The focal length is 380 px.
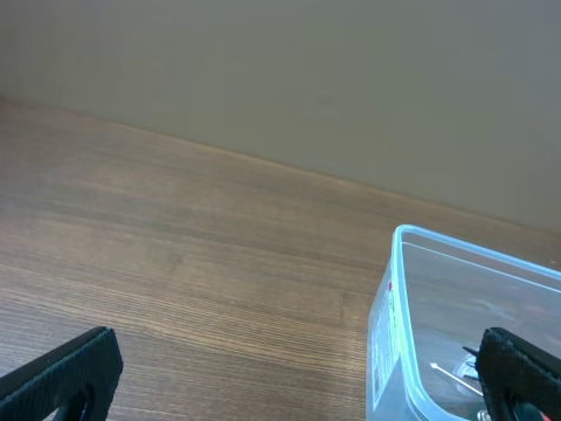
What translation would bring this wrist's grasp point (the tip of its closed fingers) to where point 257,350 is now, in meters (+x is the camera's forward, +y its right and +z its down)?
(0.209, -0.022, 0.078)

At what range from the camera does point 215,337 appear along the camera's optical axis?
1.002ft

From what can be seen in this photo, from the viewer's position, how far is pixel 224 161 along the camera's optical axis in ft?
1.92

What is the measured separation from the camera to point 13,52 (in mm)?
566

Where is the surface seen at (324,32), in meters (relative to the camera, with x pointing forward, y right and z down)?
(0.518, 0.061, -0.245)

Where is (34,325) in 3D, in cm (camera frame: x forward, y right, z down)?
(28.1, -17.7, 8.3)

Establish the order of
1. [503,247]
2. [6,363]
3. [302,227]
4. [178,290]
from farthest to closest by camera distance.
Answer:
[503,247]
[302,227]
[178,290]
[6,363]

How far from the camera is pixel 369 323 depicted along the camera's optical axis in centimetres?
33.9

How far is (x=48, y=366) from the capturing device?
0.07 m

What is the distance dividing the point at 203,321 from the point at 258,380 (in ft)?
0.23

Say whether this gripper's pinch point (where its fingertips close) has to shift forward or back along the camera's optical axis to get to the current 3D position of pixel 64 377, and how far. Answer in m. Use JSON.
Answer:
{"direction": "back", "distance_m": 0.019}

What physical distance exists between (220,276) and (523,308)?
0.937ft

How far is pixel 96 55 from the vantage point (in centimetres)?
55.9

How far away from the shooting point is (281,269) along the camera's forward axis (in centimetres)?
39.6

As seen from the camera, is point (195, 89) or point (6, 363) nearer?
point (6, 363)

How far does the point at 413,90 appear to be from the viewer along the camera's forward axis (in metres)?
0.55

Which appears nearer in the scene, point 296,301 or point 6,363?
point 6,363

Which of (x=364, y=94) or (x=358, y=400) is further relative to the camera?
(x=364, y=94)

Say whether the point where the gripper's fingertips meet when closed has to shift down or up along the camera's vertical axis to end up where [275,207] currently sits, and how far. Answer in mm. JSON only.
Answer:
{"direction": "up", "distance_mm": 38}

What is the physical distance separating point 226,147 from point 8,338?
1.344 ft

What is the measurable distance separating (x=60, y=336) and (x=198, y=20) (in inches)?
16.90

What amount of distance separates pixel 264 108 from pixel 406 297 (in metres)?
0.41

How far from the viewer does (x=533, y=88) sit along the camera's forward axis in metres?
0.54

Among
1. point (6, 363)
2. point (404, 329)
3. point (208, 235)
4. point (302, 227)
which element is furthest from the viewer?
point (302, 227)

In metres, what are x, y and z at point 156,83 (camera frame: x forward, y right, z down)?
(0.572, -0.184, -0.188)

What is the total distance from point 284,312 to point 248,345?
0.05 meters

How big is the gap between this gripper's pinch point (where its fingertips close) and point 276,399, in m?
0.20
